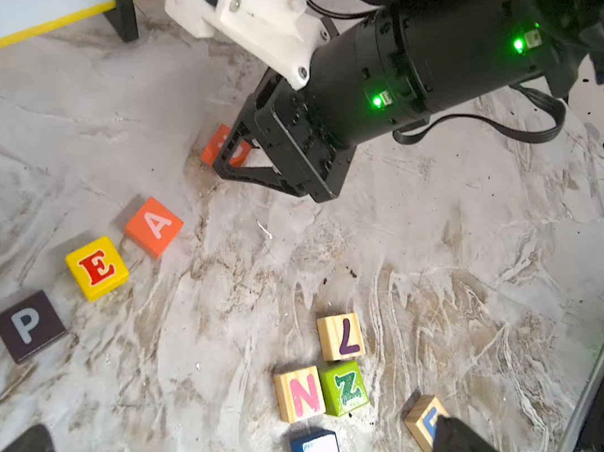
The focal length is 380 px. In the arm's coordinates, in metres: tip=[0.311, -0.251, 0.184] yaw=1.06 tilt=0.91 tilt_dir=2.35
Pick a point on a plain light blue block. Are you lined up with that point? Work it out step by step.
Plain light blue block: at (316, 450)
Going straight down, the gripper lands at: (162, 413)
Offset right in the image ~ 0.103 m
Offset up in the image ~ -0.022 m
Image right, in the arm's axes = (cos(yaw), sin(yaw)) = (cos(1.06), sin(1.06)) = (0.489, 0.872)
Image up, in the arm's axes = (-sin(yaw), cos(yaw)) = (-0.872, 0.489)
Move = offset right * image right + offset up * image up = 0.103 * (0.489, 0.872) + (-0.022) * (-0.872, 0.489) = (0.070, 0.079) m
New position = tip + move = (0.311, -0.251) + (0.070, 0.079) = (0.381, -0.172) m
Length of the move = sqrt(0.070**2 + 0.079**2) = 0.106 m
Lined up (within 0.02 m)? 0.106 >= 0.02, so no
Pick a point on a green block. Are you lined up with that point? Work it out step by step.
Green block: at (342, 380)
Going straight down, the gripper lands at: (162, 413)
Offset right in the image ~ 0.123 m
Offset up in the image ~ 0.018 m
Image right, in the arm's axes = (cos(yaw), sin(yaw)) = (cos(1.06), sin(1.06)) = (0.489, 0.872)
Image up, in the arm's axes = (-sin(yaw), cos(yaw)) = (-0.872, 0.489)
Move = offset right * image right + offset up * image up = 0.123 * (0.489, 0.872) + 0.018 * (-0.872, 0.489) = (0.044, 0.116) m
New position = tip + move = (0.311, -0.251) + (0.044, 0.116) = (0.355, -0.135) m
Length of the move = sqrt(0.044**2 + 0.116**2) = 0.124 m
Lined up (within 0.02 m)? 0.124 >= 0.02, so no
